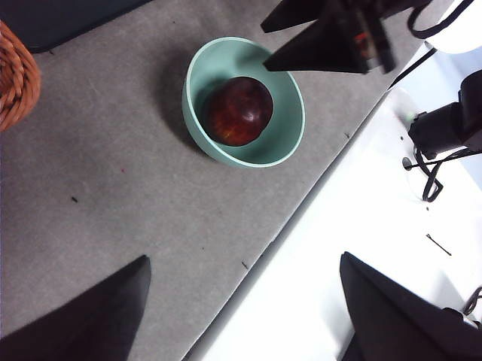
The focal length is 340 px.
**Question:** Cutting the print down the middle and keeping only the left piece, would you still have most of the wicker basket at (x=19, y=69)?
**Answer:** Yes

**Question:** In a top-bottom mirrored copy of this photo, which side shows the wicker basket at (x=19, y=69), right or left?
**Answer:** Left

